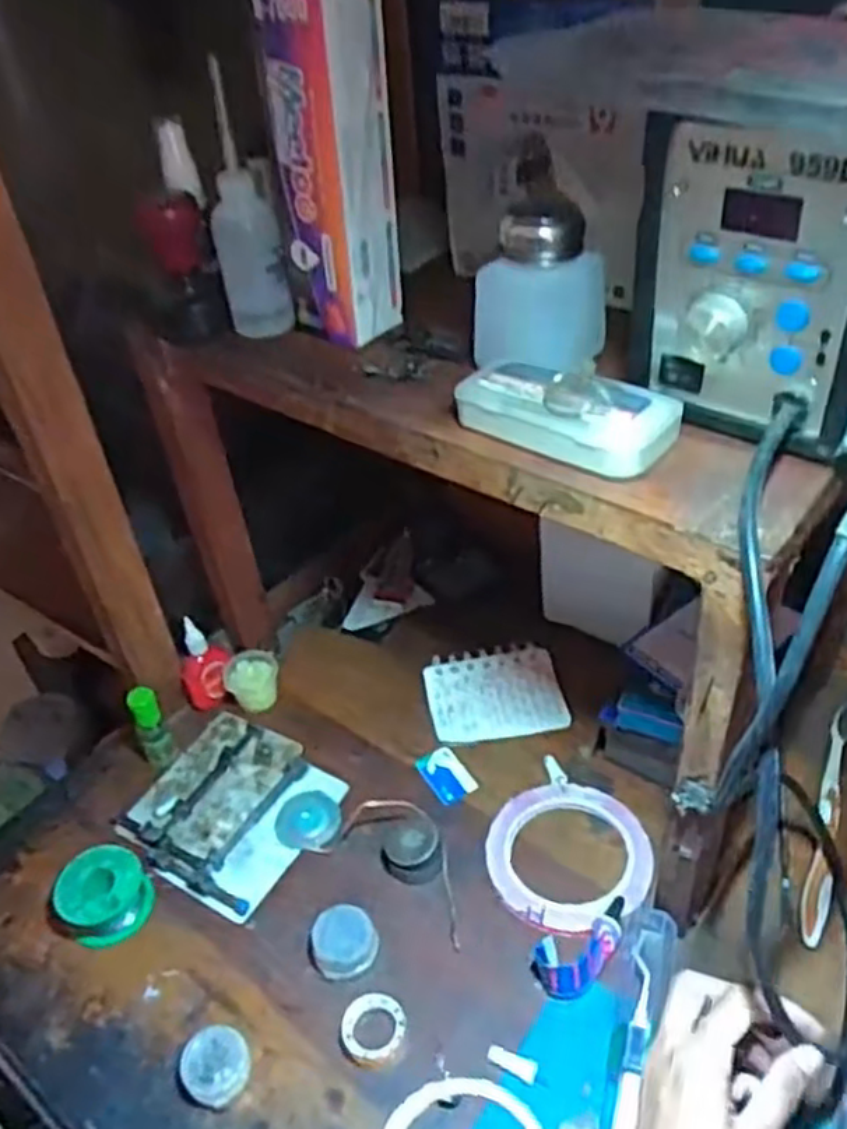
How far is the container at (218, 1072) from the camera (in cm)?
49.1
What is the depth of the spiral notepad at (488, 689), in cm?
68.9
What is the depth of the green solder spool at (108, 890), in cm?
56.5
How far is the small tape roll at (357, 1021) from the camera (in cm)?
50.0
